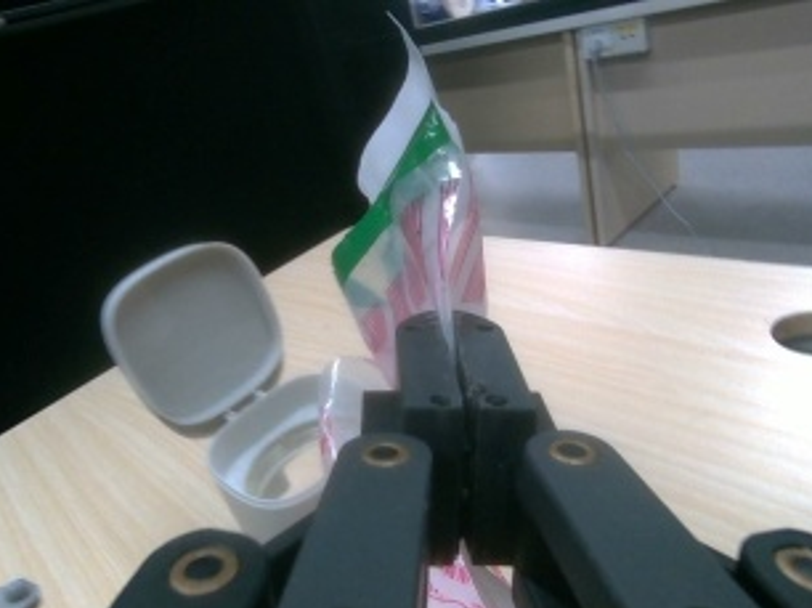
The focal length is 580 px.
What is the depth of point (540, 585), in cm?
7.0
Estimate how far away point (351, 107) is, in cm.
146.2
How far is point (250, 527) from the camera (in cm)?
23.4
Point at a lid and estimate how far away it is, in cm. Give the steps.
Location: (189, 314)
Opposite edges: (151, 263), (242, 400)
Size in the image = √((242 − 151)² + (400 − 263)²) = 164 px
Real size ≈ 7.9 cm
Depth = focal length × real size / size in the image = 580 × 7.9 / 164 = 27.9 cm
